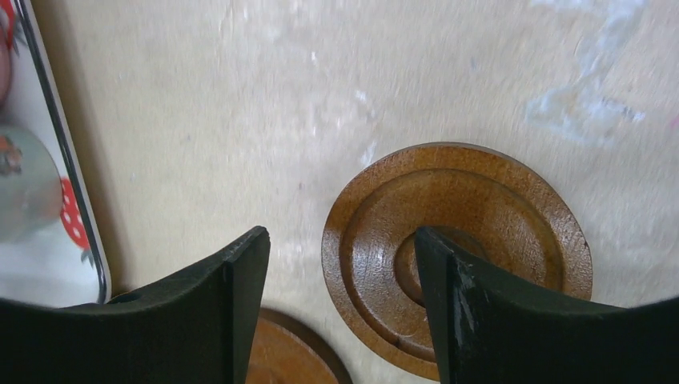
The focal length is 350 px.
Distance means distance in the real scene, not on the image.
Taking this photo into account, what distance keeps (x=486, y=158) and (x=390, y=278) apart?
6.7 cm

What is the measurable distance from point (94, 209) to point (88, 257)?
0.038 m

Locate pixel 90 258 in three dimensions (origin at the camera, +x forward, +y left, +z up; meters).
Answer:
(0.243, 0.180, -0.043)

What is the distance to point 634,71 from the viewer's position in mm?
115

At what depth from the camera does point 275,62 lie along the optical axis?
160 millimetres

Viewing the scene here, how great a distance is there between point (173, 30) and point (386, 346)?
0.620ft

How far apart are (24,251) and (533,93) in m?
0.362

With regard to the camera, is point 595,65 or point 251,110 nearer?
point 595,65

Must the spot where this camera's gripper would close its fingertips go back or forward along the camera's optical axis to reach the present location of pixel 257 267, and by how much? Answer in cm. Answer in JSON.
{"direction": "back", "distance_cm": 2.2}

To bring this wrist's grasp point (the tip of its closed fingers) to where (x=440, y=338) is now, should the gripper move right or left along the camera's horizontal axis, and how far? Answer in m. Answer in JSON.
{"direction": "right", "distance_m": 0.032}

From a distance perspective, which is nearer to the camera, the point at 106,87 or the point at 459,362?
the point at 459,362

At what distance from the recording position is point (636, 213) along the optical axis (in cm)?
12.5

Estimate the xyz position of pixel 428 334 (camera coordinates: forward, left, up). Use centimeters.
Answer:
(16.1, -3.8, -6.3)

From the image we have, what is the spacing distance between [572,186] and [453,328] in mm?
76

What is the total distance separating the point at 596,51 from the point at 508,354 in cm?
11.0

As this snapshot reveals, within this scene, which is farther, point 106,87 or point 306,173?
point 106,87

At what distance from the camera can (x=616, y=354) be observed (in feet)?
0.145

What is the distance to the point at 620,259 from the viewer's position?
13.1 centimetres

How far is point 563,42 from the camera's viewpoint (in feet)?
0.394

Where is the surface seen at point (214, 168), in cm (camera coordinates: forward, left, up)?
(18.8, 7.1, 1.6)

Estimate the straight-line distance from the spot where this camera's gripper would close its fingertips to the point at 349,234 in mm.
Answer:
11

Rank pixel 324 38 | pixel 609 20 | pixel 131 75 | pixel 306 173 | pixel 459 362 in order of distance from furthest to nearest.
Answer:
pixel 131 75 > pixel 306 173 > pixel 324 38 > pixel 609 20 > pixel 459 362

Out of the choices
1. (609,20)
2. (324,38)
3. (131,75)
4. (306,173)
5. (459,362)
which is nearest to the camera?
(459,362)

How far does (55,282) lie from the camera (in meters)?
0.264

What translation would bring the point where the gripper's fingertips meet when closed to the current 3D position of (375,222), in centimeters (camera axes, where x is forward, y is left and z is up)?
(0.6, -1.5, 0.4)

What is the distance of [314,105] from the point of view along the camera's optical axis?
0.520ft

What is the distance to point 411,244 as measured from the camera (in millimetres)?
153
